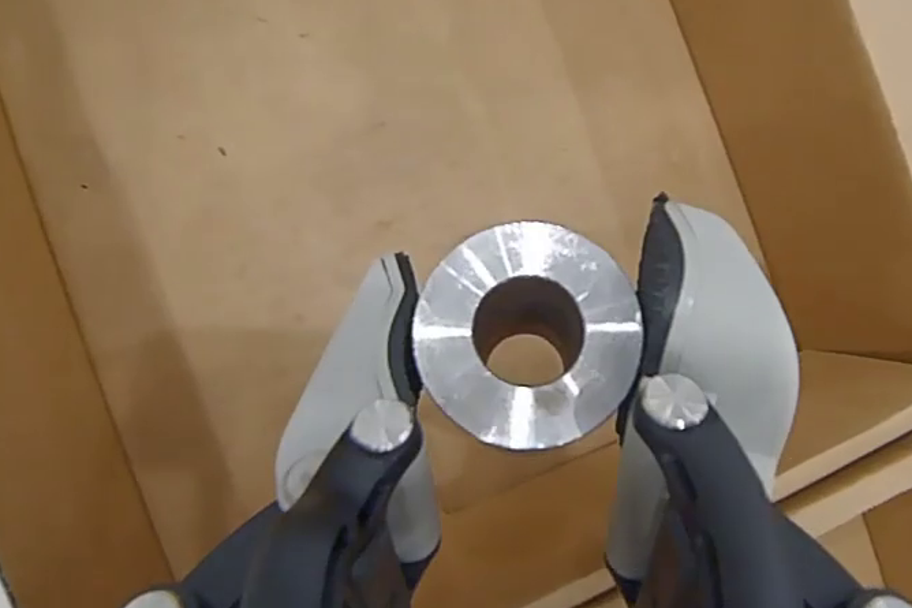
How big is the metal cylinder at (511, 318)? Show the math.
Actual size ≈ 3.8 cm
Opposite edges: (448, 255), (609, 416)
Apparent size = √((609 − 448)² + (416 − 255)²) = 228 px
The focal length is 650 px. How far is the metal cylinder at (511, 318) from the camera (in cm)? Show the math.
Depth = focal length × actual size / apparent size = 650 × 3.8 / 228 = 10.8 cm
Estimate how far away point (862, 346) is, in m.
0.19
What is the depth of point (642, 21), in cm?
21.8
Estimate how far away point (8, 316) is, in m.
0.14
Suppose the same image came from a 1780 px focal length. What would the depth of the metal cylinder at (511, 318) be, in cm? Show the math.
Depth = focal length × actual size / apparent size = 1780 × 3.8 / 228 = 29.7 cm
